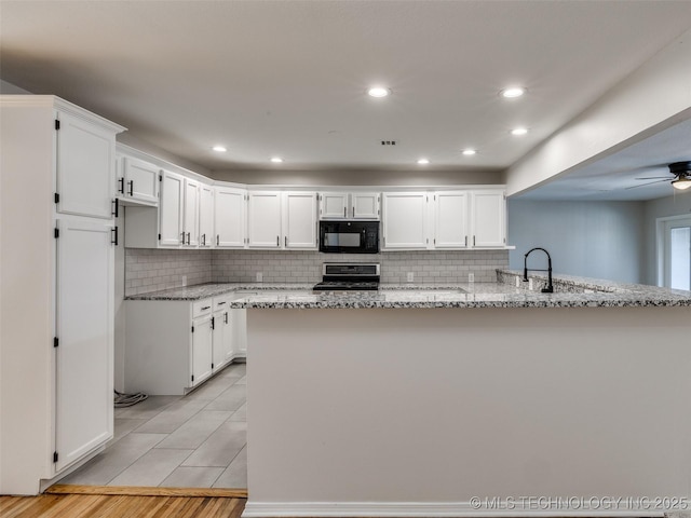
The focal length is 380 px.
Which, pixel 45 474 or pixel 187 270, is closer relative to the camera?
pixel 45 474

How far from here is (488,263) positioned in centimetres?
539

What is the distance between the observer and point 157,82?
259 centimetres

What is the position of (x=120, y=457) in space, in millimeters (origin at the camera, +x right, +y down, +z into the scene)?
(-1525, 1342, 2600)

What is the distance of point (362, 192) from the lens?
201 inches

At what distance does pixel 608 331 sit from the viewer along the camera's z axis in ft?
6.69

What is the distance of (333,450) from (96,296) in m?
1.76

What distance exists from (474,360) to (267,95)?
7.41 ft

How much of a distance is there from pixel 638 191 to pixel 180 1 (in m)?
6.49

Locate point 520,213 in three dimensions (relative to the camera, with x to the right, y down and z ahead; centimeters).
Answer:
(302, -79, 661)

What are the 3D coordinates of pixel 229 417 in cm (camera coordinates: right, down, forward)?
(-99, 135, 326)

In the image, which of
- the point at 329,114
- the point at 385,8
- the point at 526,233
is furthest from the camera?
the point at 526,233

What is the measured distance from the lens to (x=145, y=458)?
8.49 ft

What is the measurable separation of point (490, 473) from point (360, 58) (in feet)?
7.92

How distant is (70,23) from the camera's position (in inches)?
75.1

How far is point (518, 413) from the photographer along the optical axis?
2.05m

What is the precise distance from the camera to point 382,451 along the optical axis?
204 centimetres

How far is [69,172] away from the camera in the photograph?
7.36ft

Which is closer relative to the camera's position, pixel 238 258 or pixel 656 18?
pixel 656 18

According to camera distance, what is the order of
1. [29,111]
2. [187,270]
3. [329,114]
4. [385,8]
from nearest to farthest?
1. [385,8]
2. [29,111]
3. [329,114]
4. [187,270]

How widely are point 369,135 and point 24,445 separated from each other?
3411 millimetres

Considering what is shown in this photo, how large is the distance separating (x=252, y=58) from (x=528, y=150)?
3.22m

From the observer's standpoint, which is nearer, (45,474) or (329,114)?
(45,474)
